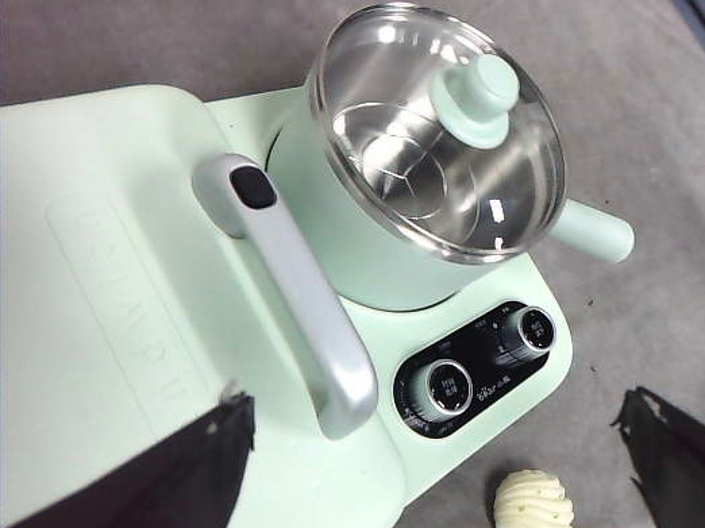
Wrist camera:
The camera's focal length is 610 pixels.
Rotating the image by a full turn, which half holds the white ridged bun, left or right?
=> right
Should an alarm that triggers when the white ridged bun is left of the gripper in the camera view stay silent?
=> yes
